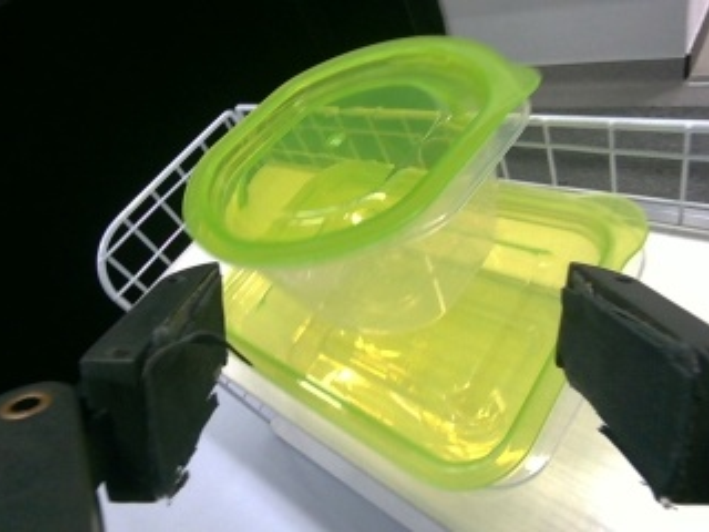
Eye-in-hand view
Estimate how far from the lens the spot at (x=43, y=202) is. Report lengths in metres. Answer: About 1.022 metres
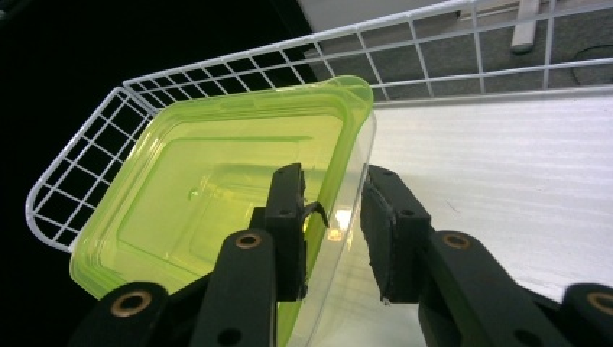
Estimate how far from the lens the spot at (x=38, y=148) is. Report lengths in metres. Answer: About 0.923 metres
